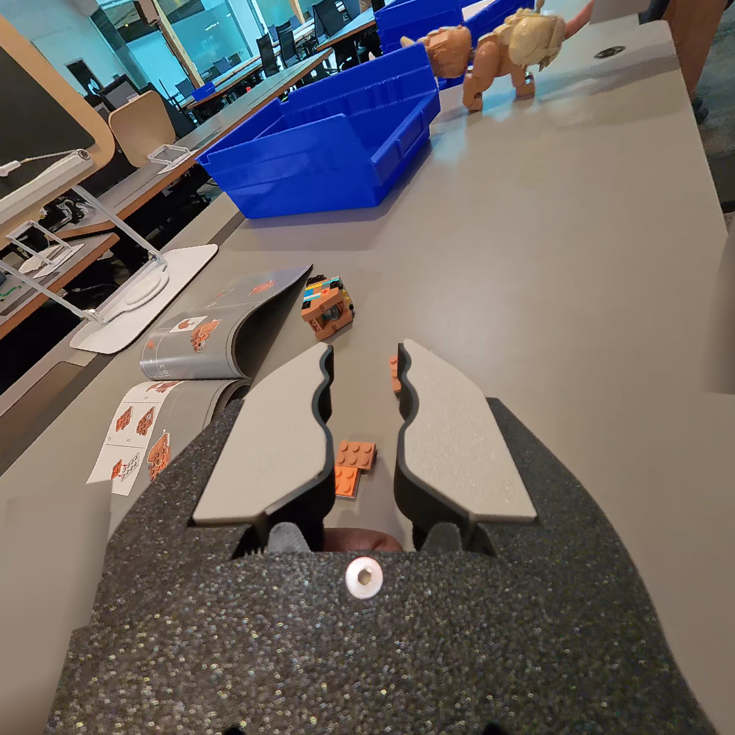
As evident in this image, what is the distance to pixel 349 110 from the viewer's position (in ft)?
1.61

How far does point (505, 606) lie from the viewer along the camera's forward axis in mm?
47

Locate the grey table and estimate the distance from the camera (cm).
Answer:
[557,278], 22.6 cm

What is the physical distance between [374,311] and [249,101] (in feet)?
9.32

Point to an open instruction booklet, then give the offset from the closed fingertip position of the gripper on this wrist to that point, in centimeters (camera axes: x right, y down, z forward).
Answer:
(191, 358), offset (-15.6, 0.1, 12.9)

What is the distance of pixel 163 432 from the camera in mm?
248

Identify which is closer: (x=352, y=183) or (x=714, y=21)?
(x=352, y=183)

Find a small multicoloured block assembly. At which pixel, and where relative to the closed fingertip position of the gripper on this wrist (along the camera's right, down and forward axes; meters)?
(328,308), offset (-0.032, -0.039, 0.111)

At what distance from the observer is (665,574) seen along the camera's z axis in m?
0.12

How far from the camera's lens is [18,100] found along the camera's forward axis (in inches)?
15.03

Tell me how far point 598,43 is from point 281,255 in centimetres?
56.7

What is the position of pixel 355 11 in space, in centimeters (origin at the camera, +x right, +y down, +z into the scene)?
(-16.2, -464.3, 401.9)

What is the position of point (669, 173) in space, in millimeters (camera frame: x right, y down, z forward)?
(245, -157, 250)

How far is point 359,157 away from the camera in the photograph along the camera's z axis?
340mm

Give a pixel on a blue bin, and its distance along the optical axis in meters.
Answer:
(318, 159), 0.365 meters

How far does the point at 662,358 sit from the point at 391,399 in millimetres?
154

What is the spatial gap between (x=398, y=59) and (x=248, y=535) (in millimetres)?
572

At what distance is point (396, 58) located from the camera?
1.356 feet

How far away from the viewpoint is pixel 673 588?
0.12m

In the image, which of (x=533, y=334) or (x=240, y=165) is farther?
(x=240, y=165)

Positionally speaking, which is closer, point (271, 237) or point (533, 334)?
point (533, 334)
